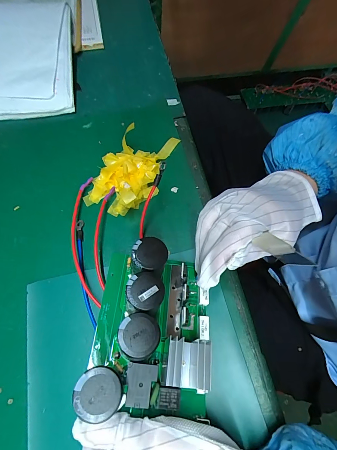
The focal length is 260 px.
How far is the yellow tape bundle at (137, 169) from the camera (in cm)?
34.0
